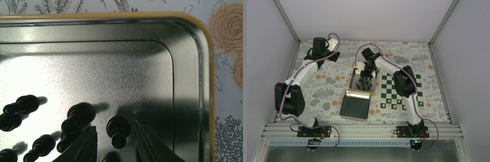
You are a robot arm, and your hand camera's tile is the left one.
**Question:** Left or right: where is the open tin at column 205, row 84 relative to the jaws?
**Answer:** Right

